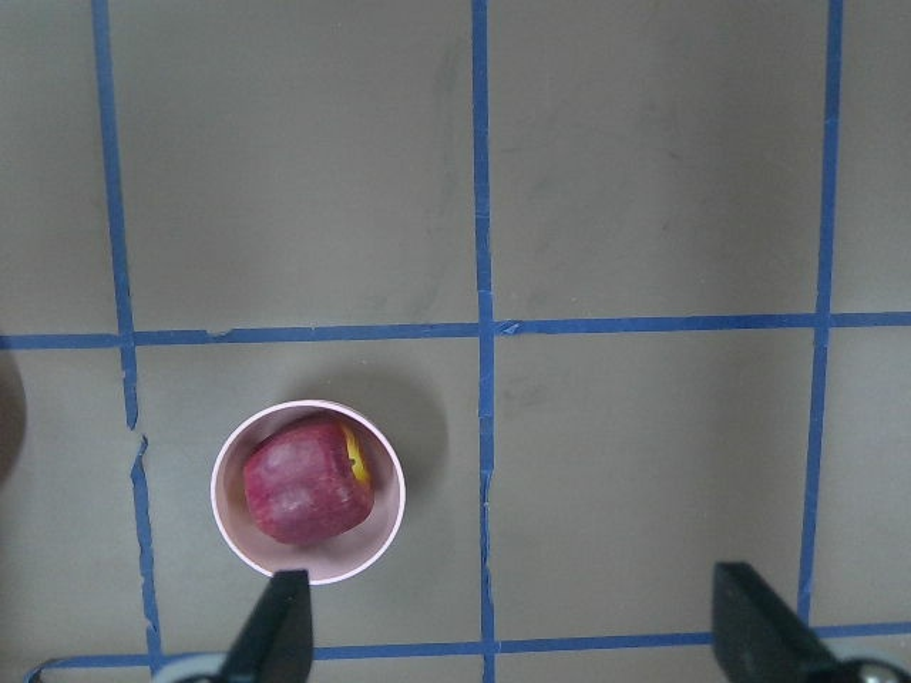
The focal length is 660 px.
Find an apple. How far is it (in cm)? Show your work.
Pixel: (308, 490)
Edge pixels: (248, 504), (365, 459)
Size in pixels = sqrt((365 - 248)^2 + (504 - 459)^2) = 125 px
Real size ≈ 7.5 cm
Distance = focal length * real size / size in pixels = 660 * 7.5 / 125 = 39.6 cm
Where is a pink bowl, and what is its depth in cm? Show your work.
Pixel: (343, 555)
Edge pixels: (212, 473), (402, 507)
Size in pixels = sqrt((402 - 212)^2 + (507 - 473)^2) = 193 px
Real size ≈ 11.9 cm
Distance = focal length * real size / size in pixels = 660 * 11.9 / 193 = 40.7 cm
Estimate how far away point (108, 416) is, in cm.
45.2
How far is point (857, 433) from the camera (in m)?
0.472
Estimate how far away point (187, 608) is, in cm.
47.6
